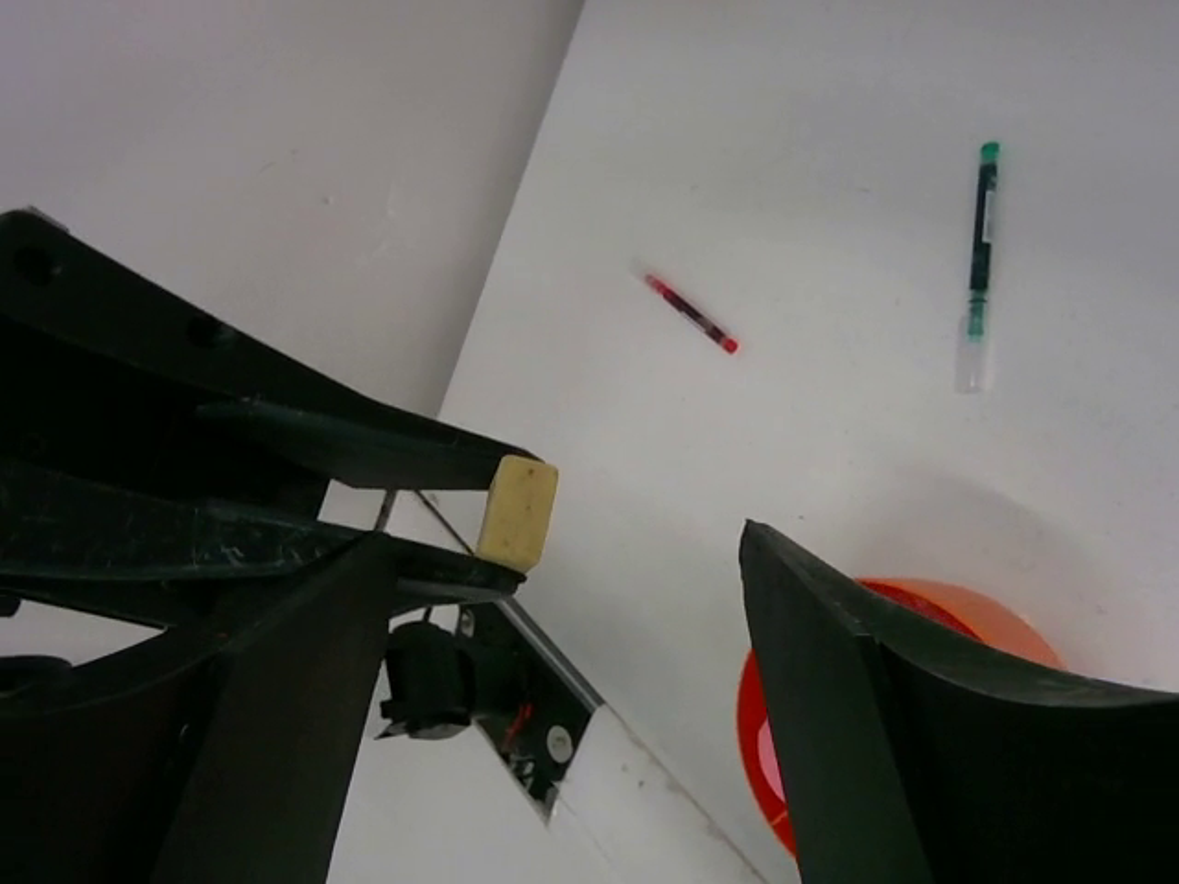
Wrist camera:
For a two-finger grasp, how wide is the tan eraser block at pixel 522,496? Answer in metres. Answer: 0.014
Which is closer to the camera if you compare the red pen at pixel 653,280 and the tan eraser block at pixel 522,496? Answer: tan eraser block
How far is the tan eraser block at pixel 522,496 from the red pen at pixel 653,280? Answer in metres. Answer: 0.471
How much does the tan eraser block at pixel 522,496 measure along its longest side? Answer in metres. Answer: 0.023
